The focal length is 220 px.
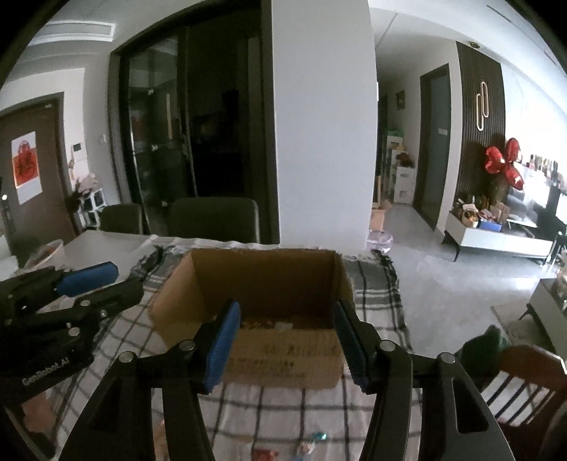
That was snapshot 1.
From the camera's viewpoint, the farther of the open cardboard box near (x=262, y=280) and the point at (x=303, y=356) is the open cardboard box near (x=262, y=280).
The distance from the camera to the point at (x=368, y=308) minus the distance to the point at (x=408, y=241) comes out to -1.66m.
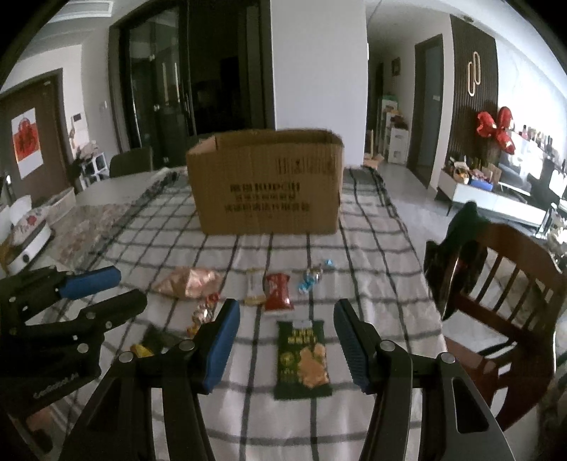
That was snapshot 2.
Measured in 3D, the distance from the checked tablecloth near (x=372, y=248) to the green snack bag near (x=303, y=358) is 0.21m.
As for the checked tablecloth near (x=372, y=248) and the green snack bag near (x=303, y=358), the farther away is the checked tablecloth.
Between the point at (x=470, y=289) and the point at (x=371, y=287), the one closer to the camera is the point at (x=371, y=287).
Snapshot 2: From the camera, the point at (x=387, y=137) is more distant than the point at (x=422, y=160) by 0.42m.
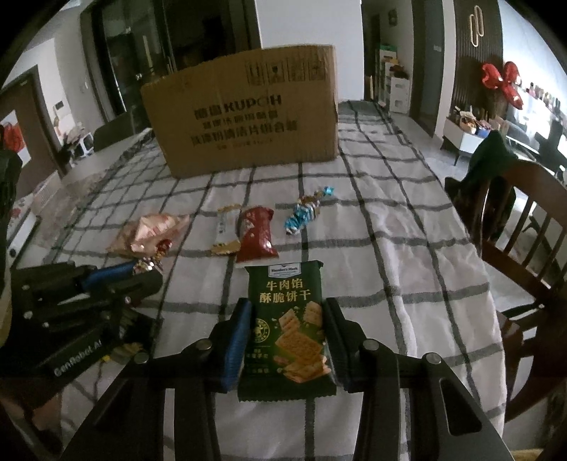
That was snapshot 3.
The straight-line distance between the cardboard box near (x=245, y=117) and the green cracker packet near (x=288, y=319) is 0.22m.
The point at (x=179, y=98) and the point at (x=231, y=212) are 0.15m apart.
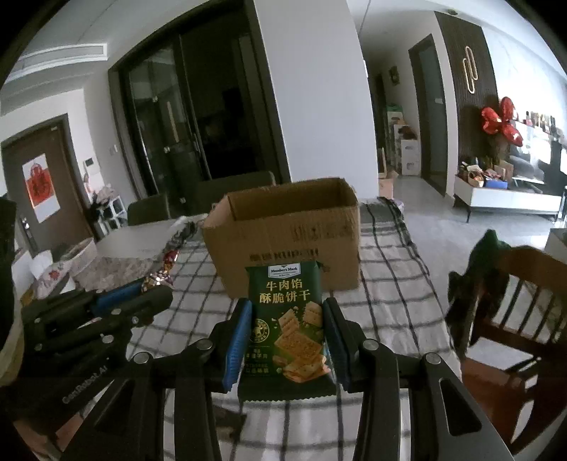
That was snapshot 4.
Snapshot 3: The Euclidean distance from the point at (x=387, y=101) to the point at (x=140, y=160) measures 3.45m.
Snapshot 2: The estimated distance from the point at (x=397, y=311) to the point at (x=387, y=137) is 3.57m.
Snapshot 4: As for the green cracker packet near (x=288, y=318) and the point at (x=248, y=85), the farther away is the point at (x=248, y=85).
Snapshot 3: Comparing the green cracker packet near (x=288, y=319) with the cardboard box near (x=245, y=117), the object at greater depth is the cardboard box.
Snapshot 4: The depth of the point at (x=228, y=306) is 0.37m.
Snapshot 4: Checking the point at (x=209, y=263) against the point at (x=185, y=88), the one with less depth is the point at (x=209, y=263).
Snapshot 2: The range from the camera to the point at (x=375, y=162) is 1.71m.
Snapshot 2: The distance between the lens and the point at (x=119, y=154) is 0.81m.
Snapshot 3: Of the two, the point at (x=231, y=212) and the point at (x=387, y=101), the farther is the point at (x=387, y=101).
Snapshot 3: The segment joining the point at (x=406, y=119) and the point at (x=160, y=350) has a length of 3.42m.
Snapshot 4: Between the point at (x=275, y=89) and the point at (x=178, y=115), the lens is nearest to the point at (x=275, y=89).
